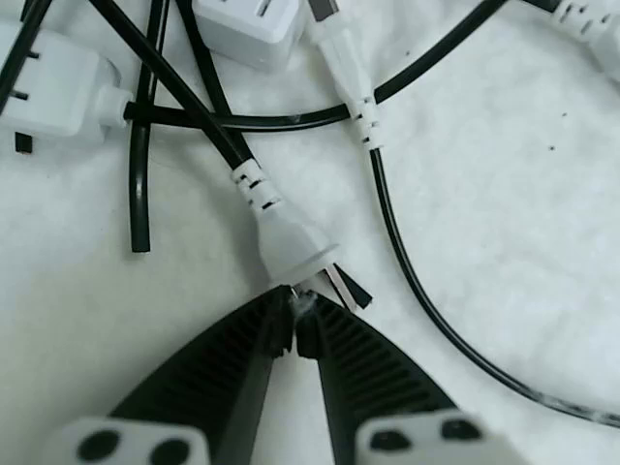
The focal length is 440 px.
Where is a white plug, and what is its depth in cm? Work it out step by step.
Pixel: (68, 99)
Endpoints: (54, 138), (94, 51)
Size in the image = sqrt((94 - 54)^2 + (138 - 51)^2) = 96 px
True size ≈ 2.7 cm
Depth = focal length * true size / size in the image = 440 * 2.7 / 96 = 12.4 cm
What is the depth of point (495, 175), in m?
0.138
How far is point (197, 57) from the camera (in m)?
0.144
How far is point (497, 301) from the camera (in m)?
0.134
